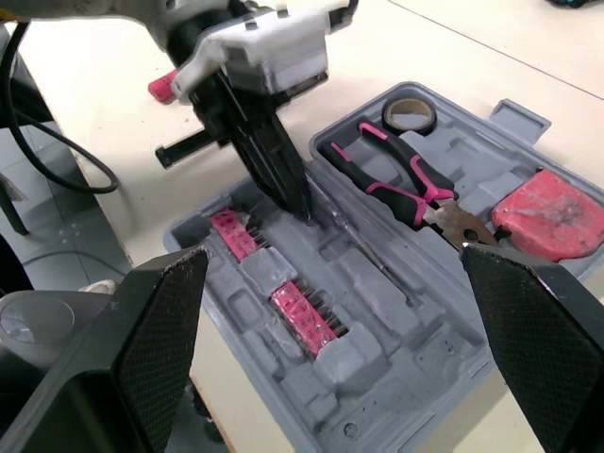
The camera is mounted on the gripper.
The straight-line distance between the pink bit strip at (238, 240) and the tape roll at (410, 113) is 7.2 in.
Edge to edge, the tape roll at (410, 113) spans 1.7 in.
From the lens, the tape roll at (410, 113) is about 12.3 in away.
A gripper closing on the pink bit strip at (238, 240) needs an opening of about 0.7 in.
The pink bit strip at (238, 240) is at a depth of 9.9 in.
